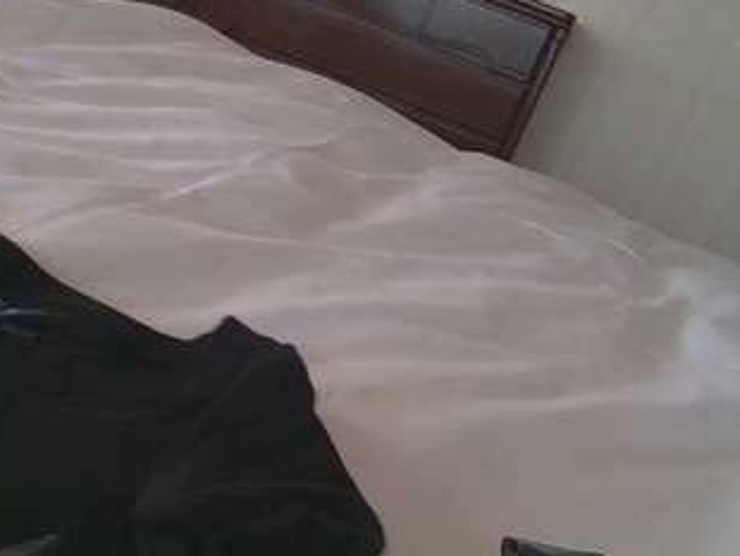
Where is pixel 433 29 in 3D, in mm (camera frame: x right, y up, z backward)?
(178, 731, -2866)

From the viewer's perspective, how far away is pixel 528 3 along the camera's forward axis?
280.0cm

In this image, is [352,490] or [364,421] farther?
[364,421]

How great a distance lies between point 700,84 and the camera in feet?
10.530

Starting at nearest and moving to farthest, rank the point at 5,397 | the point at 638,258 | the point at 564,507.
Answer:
the point at 5,397 → the point at 564,507 → the point at 638,258

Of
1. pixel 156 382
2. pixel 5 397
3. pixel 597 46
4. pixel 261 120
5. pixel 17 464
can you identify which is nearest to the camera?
pixel 17 464

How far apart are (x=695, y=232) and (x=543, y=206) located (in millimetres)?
2364

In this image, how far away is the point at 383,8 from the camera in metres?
2.878

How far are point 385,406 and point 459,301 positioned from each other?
209 millimetres

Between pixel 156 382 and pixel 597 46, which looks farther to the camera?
pixel 597 46

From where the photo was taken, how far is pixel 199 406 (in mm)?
377

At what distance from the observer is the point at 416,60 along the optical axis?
2.891m

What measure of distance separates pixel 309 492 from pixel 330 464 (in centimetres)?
2.9

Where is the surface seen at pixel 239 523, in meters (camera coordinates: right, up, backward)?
(-0.042, -0.080, -0.296)

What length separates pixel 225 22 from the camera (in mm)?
2981

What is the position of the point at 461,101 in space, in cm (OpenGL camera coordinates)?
(26.4, 52.3, -288.8)

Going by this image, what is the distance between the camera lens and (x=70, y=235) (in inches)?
18.84

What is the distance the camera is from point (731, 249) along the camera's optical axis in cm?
326.5

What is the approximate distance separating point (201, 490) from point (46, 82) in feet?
1.969

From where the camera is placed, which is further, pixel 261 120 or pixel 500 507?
pixel 261 120

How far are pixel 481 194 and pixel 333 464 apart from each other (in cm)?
68.3

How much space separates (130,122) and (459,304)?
0.321m

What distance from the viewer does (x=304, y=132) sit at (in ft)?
3.210
